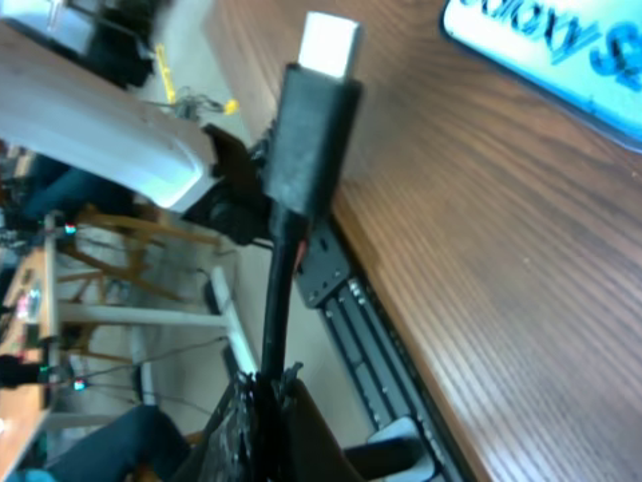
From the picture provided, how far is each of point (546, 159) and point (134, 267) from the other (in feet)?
9.206

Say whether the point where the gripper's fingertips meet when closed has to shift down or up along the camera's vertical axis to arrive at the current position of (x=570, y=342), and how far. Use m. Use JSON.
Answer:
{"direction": "down", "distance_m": 0.033}

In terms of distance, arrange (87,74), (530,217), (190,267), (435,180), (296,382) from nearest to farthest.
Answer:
(296,382)
(87,74)
(530,217)
(435,180)
(190,267)

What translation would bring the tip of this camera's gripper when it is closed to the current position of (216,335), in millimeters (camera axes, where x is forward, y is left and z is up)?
(2145, 544, -461)

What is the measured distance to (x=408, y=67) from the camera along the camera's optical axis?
0.448 m

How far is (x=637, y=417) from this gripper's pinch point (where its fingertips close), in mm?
274

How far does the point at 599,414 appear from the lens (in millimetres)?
286

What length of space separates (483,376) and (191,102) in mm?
3193

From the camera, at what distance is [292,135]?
80mm

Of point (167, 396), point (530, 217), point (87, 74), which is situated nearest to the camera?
point (87, 74)

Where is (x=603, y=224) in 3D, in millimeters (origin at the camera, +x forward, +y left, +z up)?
(303, -185, 11)

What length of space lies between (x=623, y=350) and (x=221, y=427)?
29.7 centimetres

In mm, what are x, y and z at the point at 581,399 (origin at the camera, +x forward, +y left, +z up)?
(294, -166, -102)

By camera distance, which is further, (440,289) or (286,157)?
(440,289)

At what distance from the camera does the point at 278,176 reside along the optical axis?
84mm

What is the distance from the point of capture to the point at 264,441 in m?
0.070

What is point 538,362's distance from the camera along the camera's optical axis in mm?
315

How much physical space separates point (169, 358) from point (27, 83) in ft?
8.447

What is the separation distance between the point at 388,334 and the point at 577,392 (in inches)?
5.64

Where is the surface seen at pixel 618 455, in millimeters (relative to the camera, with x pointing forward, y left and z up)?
(276, -177, -128)

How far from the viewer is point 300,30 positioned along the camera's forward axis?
1.958ft

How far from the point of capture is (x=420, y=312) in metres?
0.387

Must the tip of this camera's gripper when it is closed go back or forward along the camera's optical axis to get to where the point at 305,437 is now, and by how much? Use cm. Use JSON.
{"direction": "back", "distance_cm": 2.9}

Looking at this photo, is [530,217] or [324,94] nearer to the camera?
[324,94]

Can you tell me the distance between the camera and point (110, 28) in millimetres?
3718

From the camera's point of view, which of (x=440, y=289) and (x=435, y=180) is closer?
(x=440, y=289)

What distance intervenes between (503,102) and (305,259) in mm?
235
